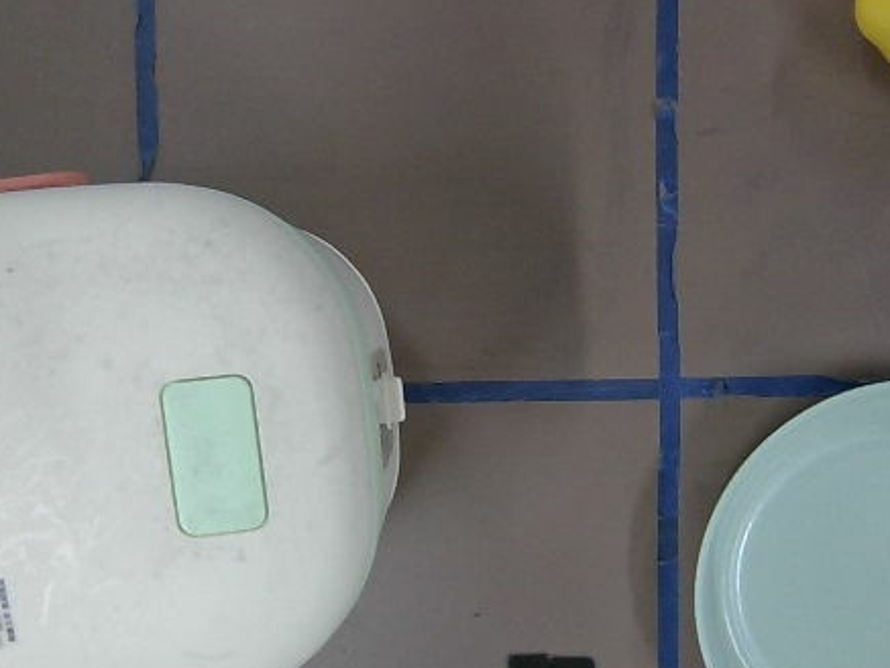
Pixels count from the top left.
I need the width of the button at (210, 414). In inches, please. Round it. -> 1 in
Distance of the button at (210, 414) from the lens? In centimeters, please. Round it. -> 27 cm
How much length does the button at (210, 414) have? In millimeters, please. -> 44 mm
